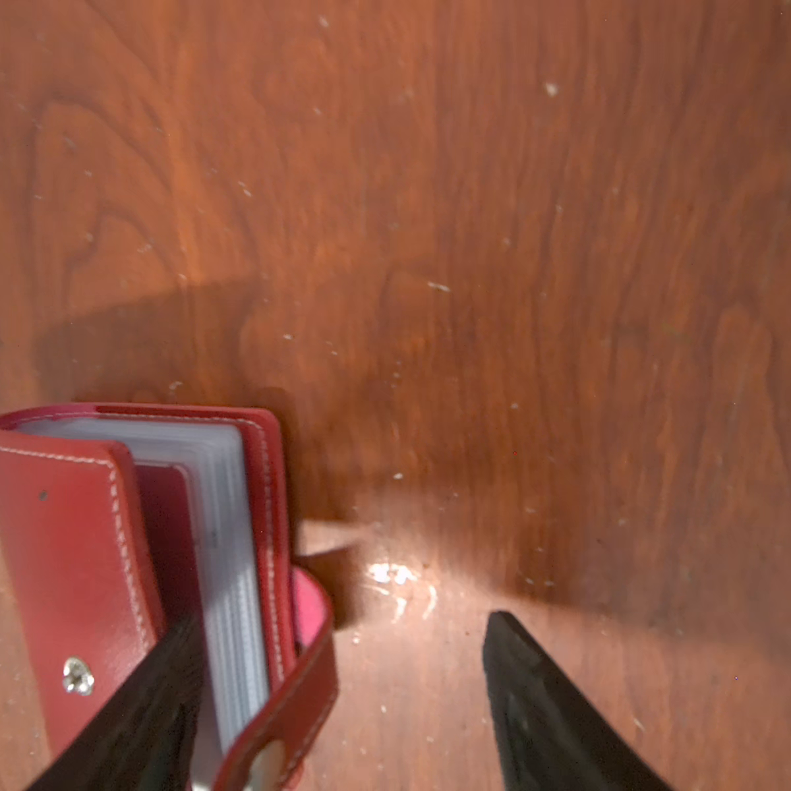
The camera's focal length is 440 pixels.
the card holder at x=103, y=575 vertical offset from gripper line, tool frame (mm; use signs: + is up):
17
hand lateral shift for the card holder at x=103, y=575 (mm; count right as positive):
-46
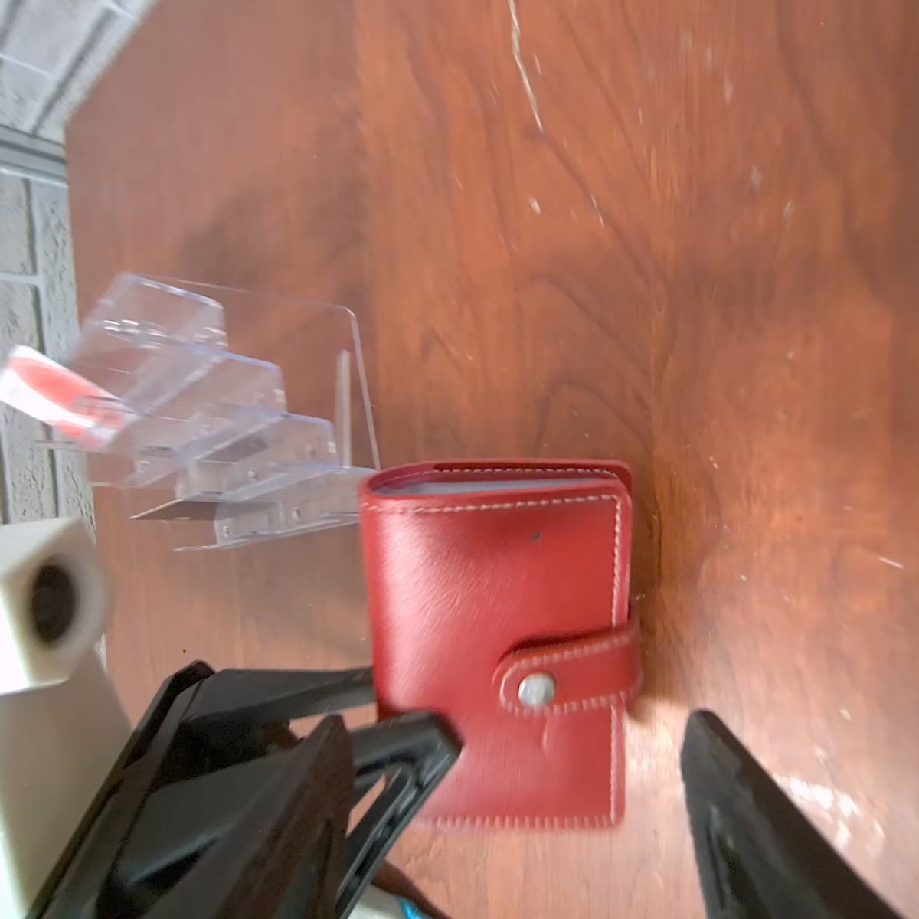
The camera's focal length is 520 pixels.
hand lateral shift for the strap at x=584, y=672 (mm; use signs: + is right):
20
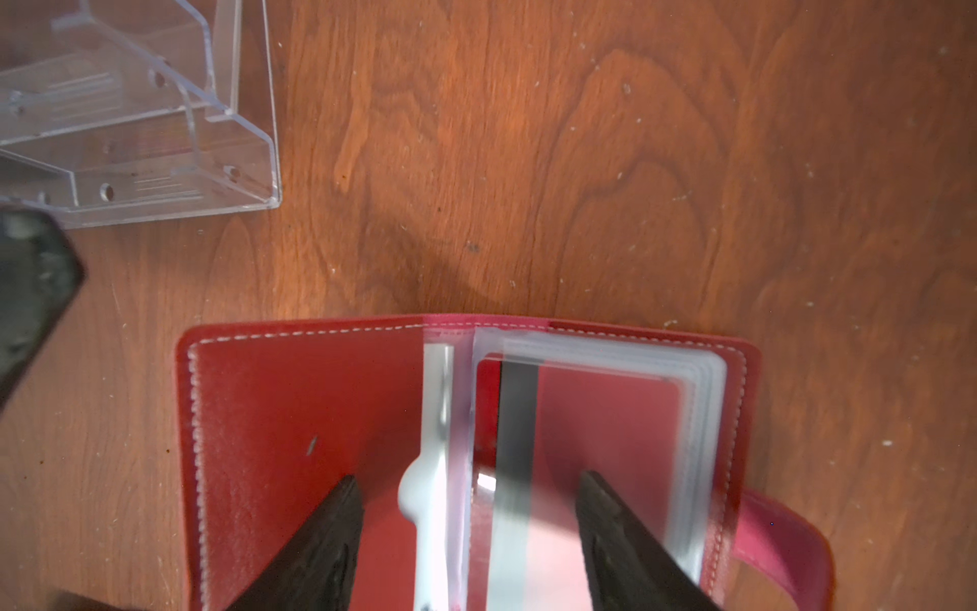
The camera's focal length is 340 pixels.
hand lateral shift for the strap at x=781, y=546 (mm; count right as positive):
84
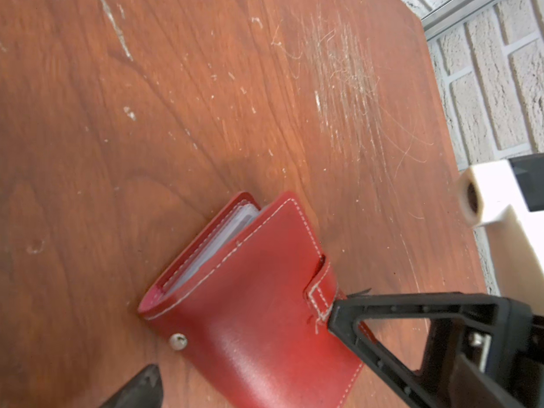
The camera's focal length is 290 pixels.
hand lateral shift for the card holder at x=238, y=303 (mm; use signs: + is right):
-28
